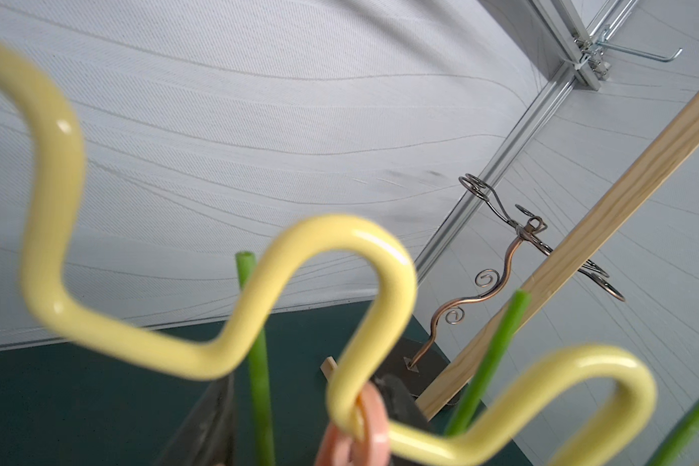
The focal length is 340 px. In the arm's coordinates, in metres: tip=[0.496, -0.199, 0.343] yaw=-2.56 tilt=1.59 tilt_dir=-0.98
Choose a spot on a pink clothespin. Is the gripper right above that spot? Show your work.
Pink clothespin: pixel (373, 429)
Going straight down, the gripper lands at: (309, 395)
Offset right in the picture ~ 0.004 m
Offset up in the picture ~ -0.019 m
Picture right, in the arm's axes = (cos(yaw), sin(yaw)) = (cos(-2.56), sin(-2.56)) = (-0.836, -0.549)
Picture up, in the arm's axes = (-sin(yaw), cos(yaw)) = (0.549, -0.836)
Move = offset right * picture right + offset up * picture up = 0.004 * (-0.836, -0.549) + (-0.019) * (0.549, -0.836) = (-0.014, 0.014) m
Target = tip + move = (0.496, -0.199) + (-0.014, 0.014) = (0.482, -0.185) m
Length of the move = sqrt((-0.014)**2 + 0.014**2) = 0.01980 m
Lined up (within 0.02 m)? 0.01980 < 0.02, so yes
